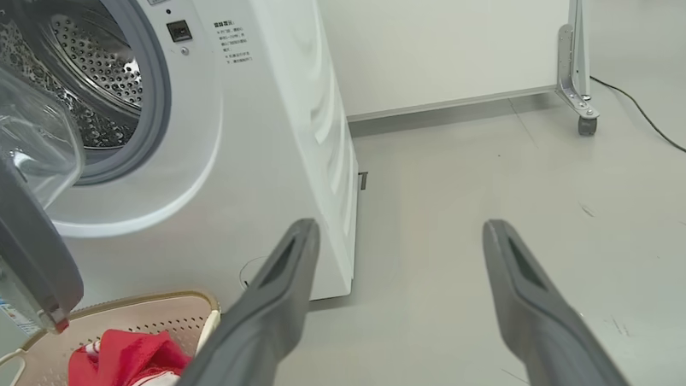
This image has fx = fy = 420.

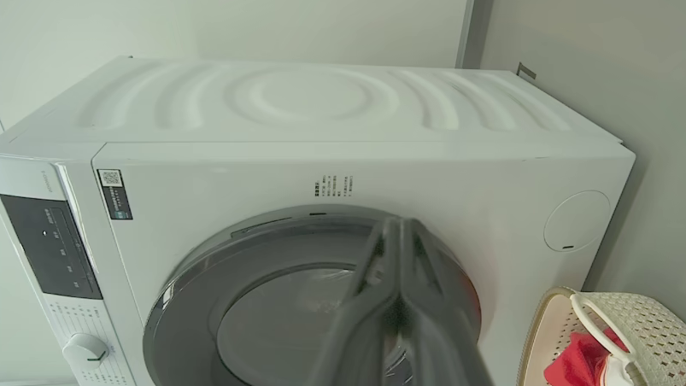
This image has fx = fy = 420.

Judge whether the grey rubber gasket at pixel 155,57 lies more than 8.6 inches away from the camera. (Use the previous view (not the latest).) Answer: yes
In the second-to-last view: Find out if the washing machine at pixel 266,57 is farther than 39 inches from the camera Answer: no
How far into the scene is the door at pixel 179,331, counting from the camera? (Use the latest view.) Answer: 19.0 inches
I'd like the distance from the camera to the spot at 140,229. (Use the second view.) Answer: 17.3 inches
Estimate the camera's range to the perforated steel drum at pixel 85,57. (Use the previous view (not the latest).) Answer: 20.5 inches
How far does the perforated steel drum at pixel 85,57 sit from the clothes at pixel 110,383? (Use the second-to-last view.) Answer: 15.3 inches
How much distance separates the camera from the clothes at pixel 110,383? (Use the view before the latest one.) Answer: 20.6 inches
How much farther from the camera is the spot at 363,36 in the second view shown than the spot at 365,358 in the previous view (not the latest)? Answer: 15.8 inches
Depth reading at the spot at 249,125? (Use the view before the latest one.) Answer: 20.2 inches
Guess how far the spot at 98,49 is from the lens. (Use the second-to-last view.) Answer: 20.3 inches
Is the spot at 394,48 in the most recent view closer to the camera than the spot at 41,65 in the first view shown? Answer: no
